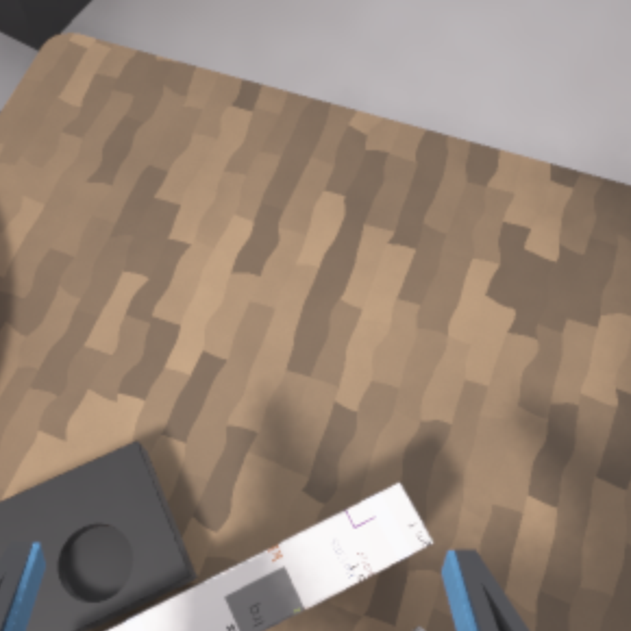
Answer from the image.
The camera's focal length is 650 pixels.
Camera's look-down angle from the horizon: 65 degrees
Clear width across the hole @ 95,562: 2.8cm
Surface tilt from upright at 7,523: 90 degrees
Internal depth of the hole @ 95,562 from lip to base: 0.9cm
